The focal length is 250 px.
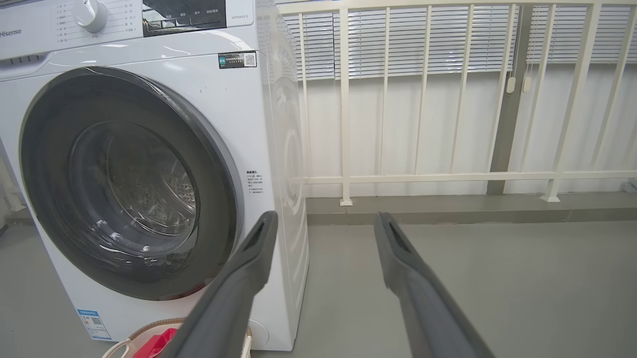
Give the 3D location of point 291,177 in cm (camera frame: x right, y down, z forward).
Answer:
(-6.4, 0.2, 66.3)

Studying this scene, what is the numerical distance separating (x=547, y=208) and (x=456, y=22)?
1.027 metres

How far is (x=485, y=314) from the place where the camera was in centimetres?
68.3

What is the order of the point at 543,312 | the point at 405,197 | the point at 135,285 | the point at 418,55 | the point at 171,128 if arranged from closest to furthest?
the point at 171,128, the point at 135,285, the point at 543,312, the point at 418,55, the point at 405,197

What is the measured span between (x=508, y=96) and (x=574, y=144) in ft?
1.360

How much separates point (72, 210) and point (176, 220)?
0.221m

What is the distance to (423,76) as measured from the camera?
119.2 centimetres

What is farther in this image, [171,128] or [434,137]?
[434,137]

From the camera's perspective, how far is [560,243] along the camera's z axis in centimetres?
97.0

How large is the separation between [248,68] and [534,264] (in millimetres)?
1152

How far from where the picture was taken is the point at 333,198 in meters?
1.447

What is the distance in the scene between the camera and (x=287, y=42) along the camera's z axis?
0.668 meters

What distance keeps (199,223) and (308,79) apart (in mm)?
983

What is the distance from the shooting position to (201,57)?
429 mm

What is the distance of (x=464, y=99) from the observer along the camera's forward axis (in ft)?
4.007

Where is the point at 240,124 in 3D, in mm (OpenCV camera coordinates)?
(-139, -98, 451)

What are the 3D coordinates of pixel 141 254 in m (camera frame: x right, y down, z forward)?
(-0.401, 0.179, 0.555)

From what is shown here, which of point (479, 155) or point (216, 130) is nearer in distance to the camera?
point (216, 130)

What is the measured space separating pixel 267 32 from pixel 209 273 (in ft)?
1.624

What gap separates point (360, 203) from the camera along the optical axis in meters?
1.398

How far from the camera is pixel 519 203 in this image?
126.8 cm

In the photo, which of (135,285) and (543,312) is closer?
(135,285)

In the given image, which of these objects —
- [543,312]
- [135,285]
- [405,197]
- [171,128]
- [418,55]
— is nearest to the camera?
[171,128]
